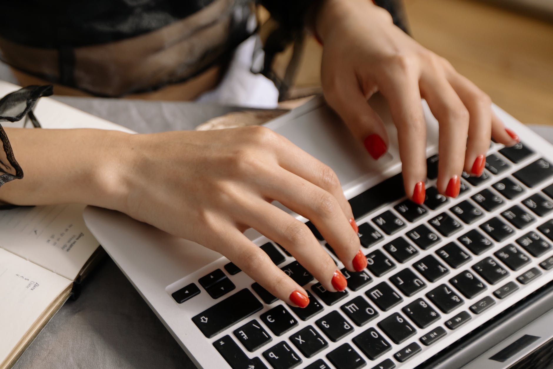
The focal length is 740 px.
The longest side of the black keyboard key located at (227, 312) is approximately 4.0 centimetres.
